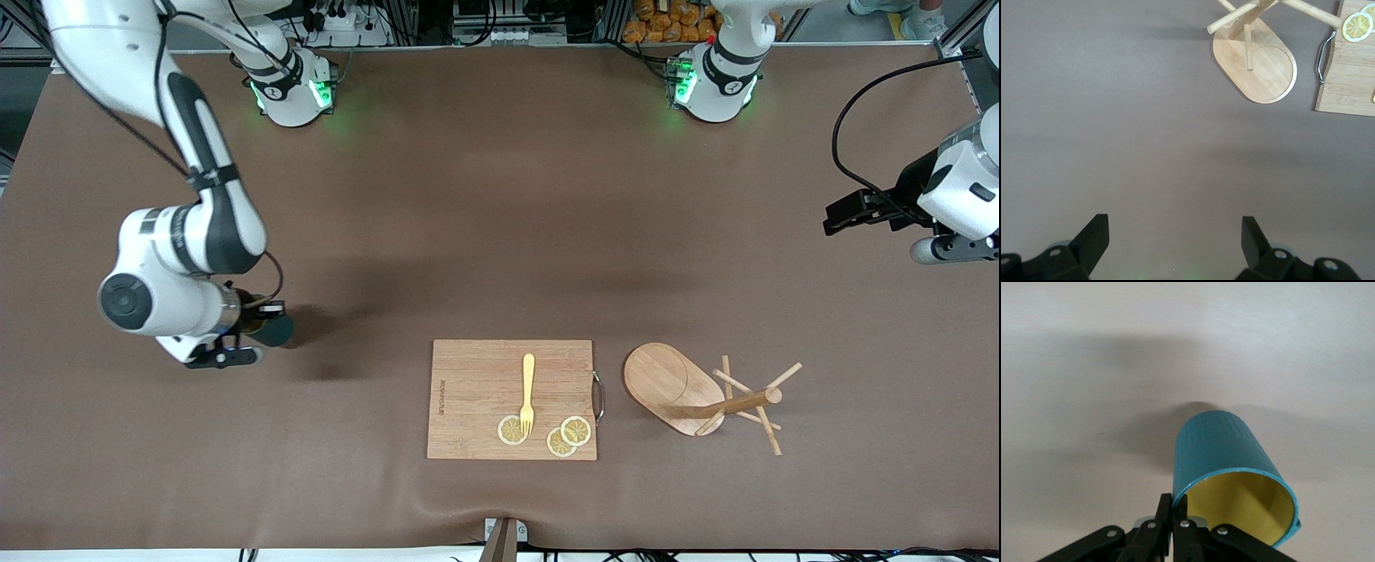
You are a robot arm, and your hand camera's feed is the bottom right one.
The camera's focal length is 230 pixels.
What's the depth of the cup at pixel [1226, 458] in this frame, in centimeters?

approx. 13.7 centimeters

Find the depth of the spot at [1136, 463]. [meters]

approx. 0.298 meters

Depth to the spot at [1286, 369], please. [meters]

approx. 0.242 meters

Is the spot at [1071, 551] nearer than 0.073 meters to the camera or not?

no

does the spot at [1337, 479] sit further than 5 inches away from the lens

yes

